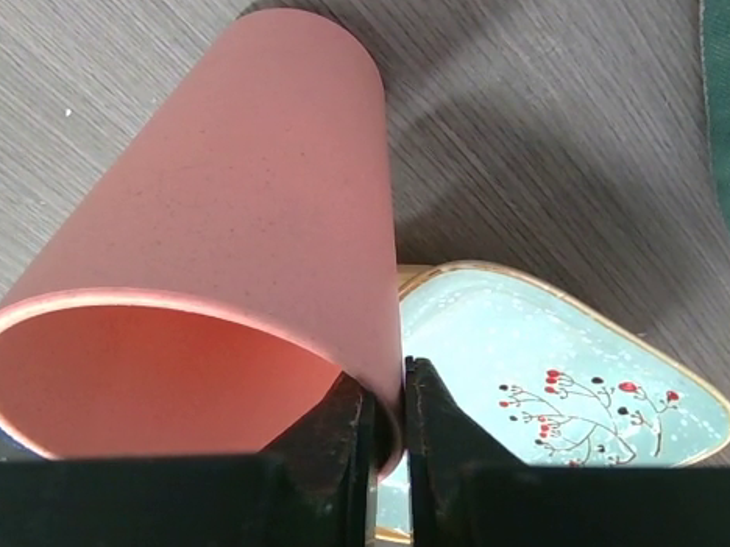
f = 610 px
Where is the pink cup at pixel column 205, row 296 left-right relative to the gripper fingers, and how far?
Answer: 1.1 inches to the left
